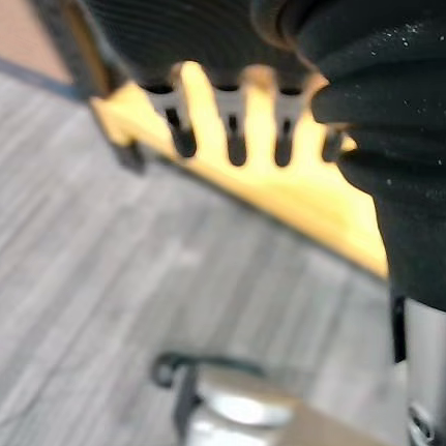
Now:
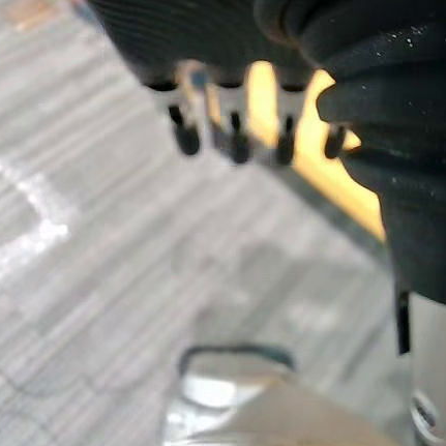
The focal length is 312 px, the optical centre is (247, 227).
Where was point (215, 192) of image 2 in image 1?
[137, 218]
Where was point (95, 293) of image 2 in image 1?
[28, 367]
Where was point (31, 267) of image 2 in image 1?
out of view
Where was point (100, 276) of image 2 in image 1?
[29, 347]
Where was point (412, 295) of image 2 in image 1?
on the gripper
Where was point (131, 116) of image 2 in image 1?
[13, 148]
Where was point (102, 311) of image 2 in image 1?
[43, 384]
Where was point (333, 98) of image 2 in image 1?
on the gripper
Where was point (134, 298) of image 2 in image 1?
[75, 359]
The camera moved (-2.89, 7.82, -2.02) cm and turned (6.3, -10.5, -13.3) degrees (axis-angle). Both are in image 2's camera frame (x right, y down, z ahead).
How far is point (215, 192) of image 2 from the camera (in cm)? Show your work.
Match in image 1: (137, 218)
Lens distortion: small
Without the rotation = (137, 218) rotated by (-6.3, 10.5, 13.3) degrees = (199, 234)
Shift in y = 234 - 192 = 42 px
Pixels from centre = 234 - 227 = 7 px
Depth = (focal length * move down - pixels from centre * move ahead) / shift = (312 * 7.82 - 7 * (-2.02)) / 42 = (2439.84 - (-14.14)) / 42 = 2453.98 / 42 = 58.4 cm
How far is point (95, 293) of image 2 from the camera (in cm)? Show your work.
Match in image 1: (28, 367)
Lens distortion: small
Without the rotation = (28, 367) rotated by (-6.3, 10.5, 13.3) degrees = (70, 346)
Shift in y = 346 - 293 = 53 px
Pixels from centre = 346 - 227 = 119 px
Depth = (focal length * move down - pixels from centre * move ahead) / shift = (312 * 7.82 - 119 * (-2.02)) / 53 = (2439.84 - (-240.38)) / 53 = 2680.22 / 53 = 50.6 cm
